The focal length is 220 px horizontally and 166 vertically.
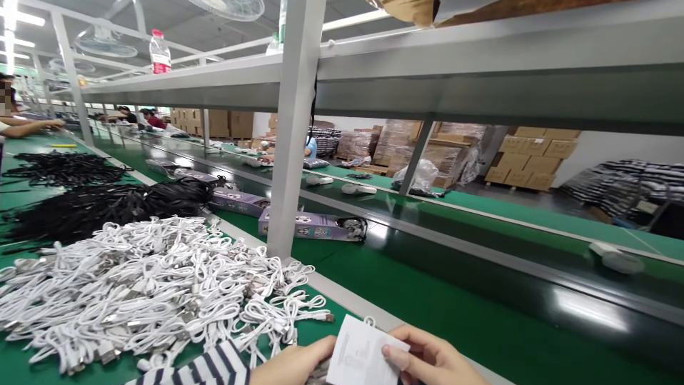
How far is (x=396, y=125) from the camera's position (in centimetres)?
526.4

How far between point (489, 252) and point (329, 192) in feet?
2.079

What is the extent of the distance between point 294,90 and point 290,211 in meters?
0.265

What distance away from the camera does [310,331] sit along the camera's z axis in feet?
1.072

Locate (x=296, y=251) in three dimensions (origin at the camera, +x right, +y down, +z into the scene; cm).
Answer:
(-11.9, 20.1, 57.0)

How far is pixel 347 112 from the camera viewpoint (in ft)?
3.696

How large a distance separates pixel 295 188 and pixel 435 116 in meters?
0.829

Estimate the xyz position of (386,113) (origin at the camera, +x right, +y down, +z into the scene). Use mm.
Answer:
(211, -510, 1117)

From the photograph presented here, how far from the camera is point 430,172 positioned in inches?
40.42

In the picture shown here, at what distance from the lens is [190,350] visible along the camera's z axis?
0.885ft

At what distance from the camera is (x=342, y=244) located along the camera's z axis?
604 mm

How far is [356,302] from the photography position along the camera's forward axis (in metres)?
0.387

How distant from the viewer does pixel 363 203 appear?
1.134 metres

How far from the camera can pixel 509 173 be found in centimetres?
515.7

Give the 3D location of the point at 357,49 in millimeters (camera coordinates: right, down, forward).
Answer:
(19, -251, 297)
